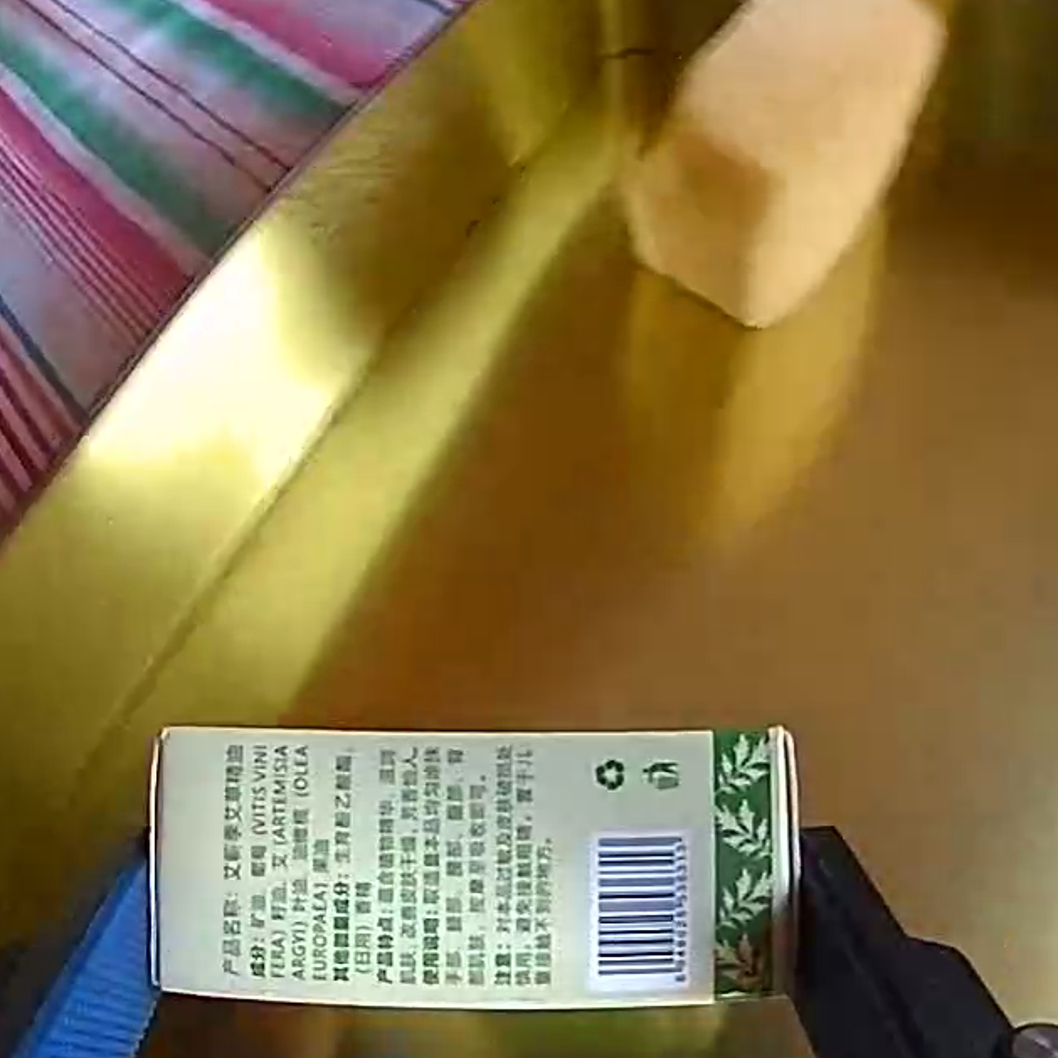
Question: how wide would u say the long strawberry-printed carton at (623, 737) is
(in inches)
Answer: long strawberry-printed carton not found

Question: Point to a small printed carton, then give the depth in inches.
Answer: (470, 868), 4.1 inches

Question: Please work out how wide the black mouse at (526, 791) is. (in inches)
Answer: not in this picture

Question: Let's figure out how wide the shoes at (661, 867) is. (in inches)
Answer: not in the image

